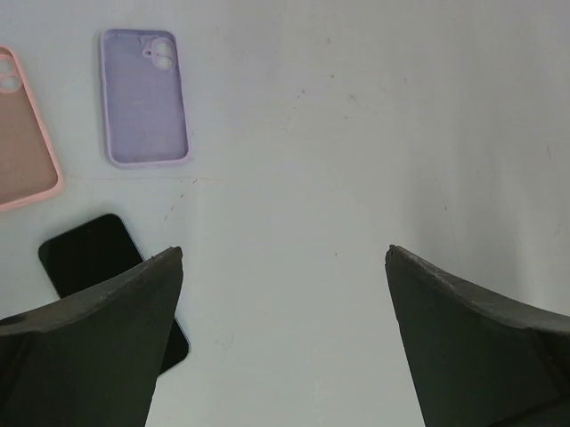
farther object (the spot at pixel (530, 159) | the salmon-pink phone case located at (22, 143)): The spot at pixel (530, 159)
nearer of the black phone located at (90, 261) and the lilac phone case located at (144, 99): The black phone
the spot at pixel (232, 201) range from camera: 351 millimetres
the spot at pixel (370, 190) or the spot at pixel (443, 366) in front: The spot at pixel (443, 366)
